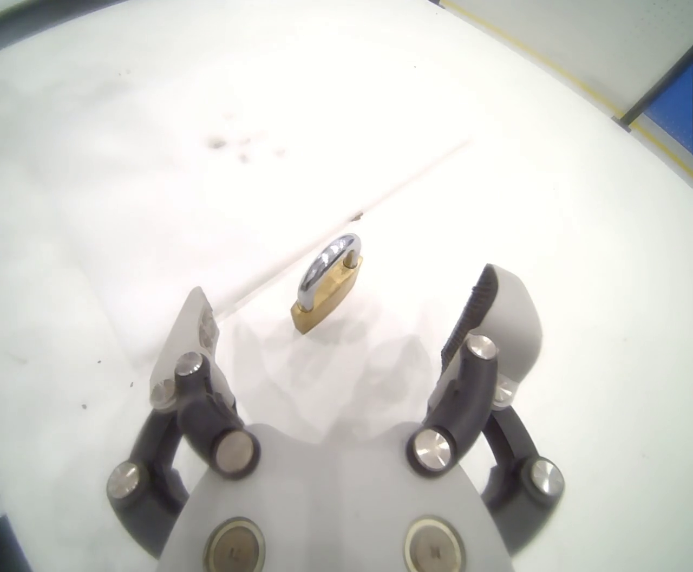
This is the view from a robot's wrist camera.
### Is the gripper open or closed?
The gripper is open.

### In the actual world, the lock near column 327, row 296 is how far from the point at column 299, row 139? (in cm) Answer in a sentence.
That's roughly 14.4 centimetres.

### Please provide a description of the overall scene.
A brass-coloured padlock with a shiny silver shackle rests on a white surface in front of a two-fingered gripper. The surface has a few small dark specks and a faint line running diagonally across it. A yellow line and a blue area are visible towards the upper right.

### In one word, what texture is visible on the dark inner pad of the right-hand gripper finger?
Ridged

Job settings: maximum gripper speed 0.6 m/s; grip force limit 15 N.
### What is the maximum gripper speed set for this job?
The maximum gripper speed is 0.6 m/s.

